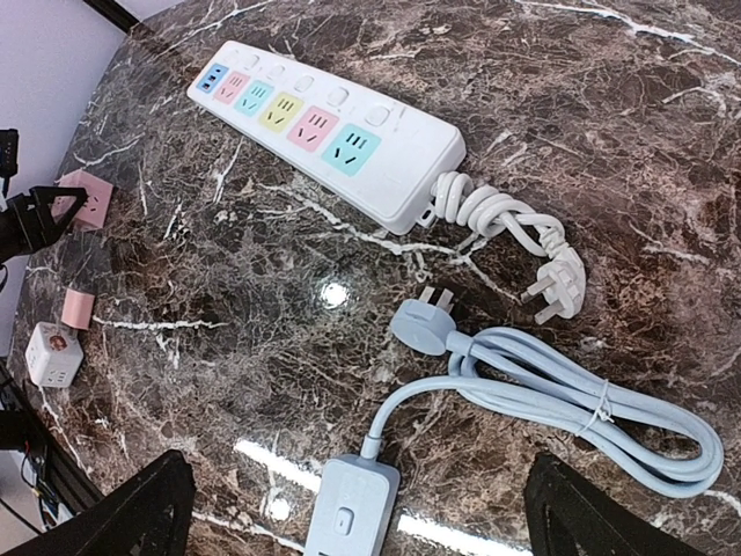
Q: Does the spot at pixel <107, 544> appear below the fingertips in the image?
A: yes
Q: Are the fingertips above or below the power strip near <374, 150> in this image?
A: below
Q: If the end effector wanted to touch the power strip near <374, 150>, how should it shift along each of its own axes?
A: right by 0.009m, up by 0.055m, forward by 0.204m
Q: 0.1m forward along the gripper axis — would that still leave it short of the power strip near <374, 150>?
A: yes
